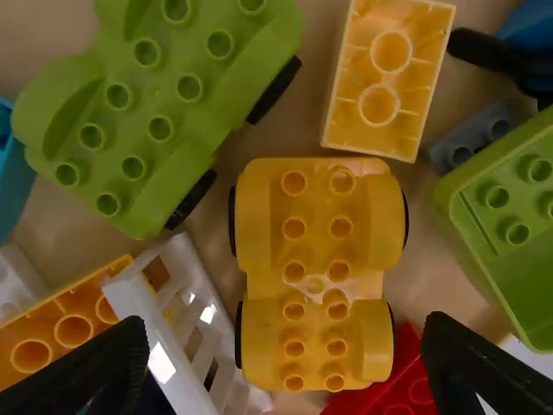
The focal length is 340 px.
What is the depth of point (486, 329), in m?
0.156
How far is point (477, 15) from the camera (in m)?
0.124
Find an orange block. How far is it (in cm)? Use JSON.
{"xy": [65, 333], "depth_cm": 12.6}
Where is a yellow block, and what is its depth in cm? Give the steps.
Position in the image: (389, 78)
Edges: (337, 63), (435, 87)
Apparent size = sqrt((435 - 337)^2 + (87 - 63)^2) = 101 px
Real size ≈ 3.3 cm
Distance from the camera = focal length * real size / apparent size = 340 * 3.3 / 101 = 11.1 cm
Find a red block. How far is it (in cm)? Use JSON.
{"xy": [398, 385], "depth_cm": 13.9}
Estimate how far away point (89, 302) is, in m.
0.128
